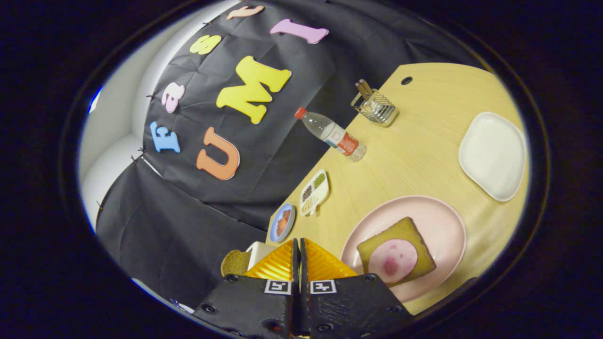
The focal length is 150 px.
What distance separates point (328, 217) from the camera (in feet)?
1.370

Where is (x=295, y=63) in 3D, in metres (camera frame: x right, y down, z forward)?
(-0.051, -0.618, 0.558)

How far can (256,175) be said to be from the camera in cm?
86.6

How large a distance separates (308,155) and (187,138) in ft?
2.610

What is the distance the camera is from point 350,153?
0.414 metres

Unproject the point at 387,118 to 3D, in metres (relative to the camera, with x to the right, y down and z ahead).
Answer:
(0.227, -0.172, 0.355)

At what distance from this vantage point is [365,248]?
22.0cm

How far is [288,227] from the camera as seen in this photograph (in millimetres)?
547

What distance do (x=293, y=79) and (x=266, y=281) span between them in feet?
2.659

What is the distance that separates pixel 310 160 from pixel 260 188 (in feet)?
1.203

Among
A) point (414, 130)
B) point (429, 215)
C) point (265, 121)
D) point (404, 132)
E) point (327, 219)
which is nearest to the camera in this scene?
point (429, 215)

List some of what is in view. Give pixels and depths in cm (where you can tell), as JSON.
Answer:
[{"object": "counter", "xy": [415, 141], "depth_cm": 27.6}, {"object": "white toaster", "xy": [260, 252]}, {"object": "pink plate", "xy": [442, 221]}, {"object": "clear bottle", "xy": [332, 134]}, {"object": "wire holder", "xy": [376, 108]}, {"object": "round pink slice", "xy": [393, 260], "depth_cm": 16.9}]

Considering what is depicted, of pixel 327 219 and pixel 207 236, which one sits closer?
pixel 327 219

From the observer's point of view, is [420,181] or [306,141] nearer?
[420,181]

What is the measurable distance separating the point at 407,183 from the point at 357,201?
139 mm

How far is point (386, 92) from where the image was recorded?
51.0 centimetres

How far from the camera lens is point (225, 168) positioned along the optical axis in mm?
839

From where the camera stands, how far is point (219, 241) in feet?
2.554
